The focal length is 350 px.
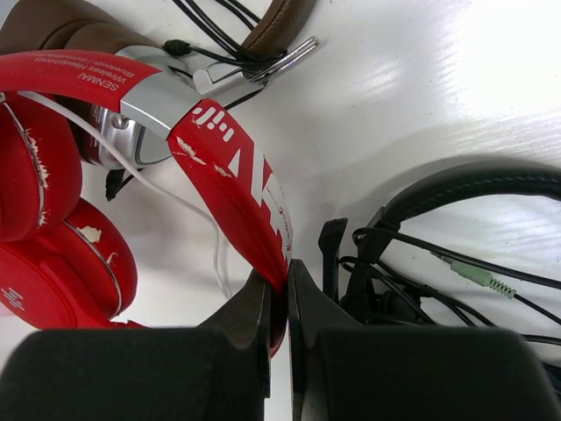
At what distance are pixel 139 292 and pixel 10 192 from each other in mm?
179

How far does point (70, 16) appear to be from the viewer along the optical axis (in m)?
0.17

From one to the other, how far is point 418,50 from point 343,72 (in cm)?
3.8

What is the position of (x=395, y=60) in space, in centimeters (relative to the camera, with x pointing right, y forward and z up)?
(5.5, 17.4, 7.8)

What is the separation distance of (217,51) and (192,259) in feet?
0.49

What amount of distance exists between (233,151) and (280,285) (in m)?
0.05

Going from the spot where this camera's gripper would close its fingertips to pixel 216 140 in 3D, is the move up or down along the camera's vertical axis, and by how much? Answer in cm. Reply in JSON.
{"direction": "up", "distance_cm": 4.2}

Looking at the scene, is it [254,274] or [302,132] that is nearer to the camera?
[254,274]

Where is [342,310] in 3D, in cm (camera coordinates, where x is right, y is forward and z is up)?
(1.4, 8.9, -2.5)

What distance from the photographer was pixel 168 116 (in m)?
0.09

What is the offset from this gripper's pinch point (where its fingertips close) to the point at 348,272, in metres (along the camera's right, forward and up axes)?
(0.038, 0.046, -0.011)

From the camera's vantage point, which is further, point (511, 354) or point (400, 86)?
point (400, 86)

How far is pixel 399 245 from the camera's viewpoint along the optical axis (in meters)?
0.21

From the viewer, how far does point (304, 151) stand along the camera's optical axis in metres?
0.21

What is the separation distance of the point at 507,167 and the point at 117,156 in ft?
0.60

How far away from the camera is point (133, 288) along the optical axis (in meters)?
0.21

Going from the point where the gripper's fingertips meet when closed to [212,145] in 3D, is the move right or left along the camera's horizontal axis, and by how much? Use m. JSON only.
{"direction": "left", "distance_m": 0.017}

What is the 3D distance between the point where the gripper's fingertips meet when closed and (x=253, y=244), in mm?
44

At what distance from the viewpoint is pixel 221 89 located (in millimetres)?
166

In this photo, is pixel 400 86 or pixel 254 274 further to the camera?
pixel 400 86

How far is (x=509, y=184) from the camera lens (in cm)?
14.7

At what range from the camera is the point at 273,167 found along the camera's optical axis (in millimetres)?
218

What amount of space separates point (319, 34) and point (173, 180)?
5.39 inches

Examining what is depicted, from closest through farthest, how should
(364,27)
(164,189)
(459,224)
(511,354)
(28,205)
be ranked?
(511,354)
(28,205)
(364,27)
(459,224)
(164,189)

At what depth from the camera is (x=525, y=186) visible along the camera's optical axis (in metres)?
0.15

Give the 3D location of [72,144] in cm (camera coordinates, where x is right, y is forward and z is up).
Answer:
(-9.6, 15.3, 3.2)

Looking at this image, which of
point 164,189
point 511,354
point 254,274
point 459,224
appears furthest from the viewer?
point 164,189
